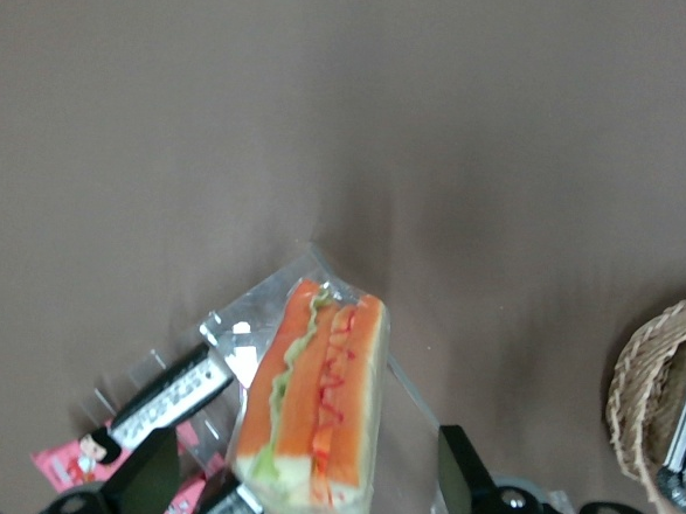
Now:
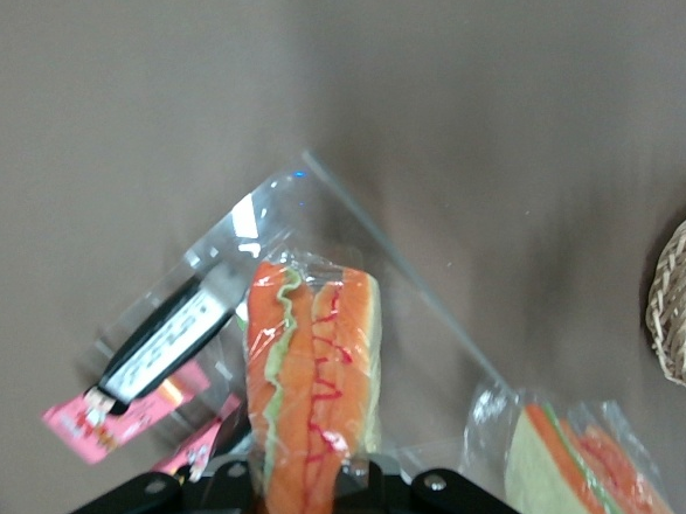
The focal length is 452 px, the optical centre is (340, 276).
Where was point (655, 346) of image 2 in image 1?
[612, 441]
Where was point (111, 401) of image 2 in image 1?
[103, 450]
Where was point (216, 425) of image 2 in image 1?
[200, 482]
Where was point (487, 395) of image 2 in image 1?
hidden
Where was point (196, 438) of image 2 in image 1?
[179, 493]
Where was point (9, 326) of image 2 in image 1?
[16, 367]
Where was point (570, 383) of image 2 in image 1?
[535, 470]
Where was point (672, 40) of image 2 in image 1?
[626, 176]
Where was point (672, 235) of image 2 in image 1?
[628, 340]
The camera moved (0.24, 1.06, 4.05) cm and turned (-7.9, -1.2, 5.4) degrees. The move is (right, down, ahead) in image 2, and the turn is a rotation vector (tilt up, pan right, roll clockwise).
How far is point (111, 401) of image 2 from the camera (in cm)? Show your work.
Match in image 1: (103, 450)
Lens distortion: small
With the camera's turn undone = (103, 450) rotated by (7.9, 1.2, -5.4) degrees = (139, 400)
Parallax in x = 139 − 111 = 28 px
Pixels from centre = 139 − 340 = -201 px
Depth = (focal length × move right − pixels from centre × move ahead) ÷ parallax = (452 × 0.24 − (-201) × 4.05) ÷ 28 = (108.48 − (-814.05)) ÷ 28 = 922.53 ÷ 28 = 32.9 cm
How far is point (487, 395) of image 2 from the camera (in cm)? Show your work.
Match in image 1: hidden, so can't triangulate
Depth ≈ 40.5 cm
